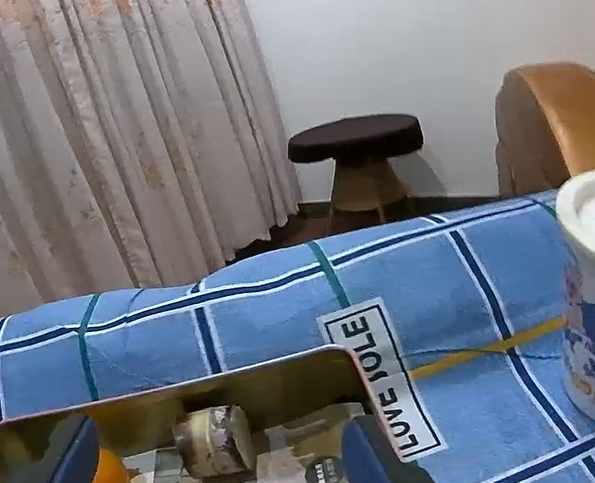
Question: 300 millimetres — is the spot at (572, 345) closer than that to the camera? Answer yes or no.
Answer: Yes

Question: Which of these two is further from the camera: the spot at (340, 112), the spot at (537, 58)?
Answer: The spot at (340, 112)

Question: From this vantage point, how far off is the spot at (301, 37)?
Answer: 2236 millimetres

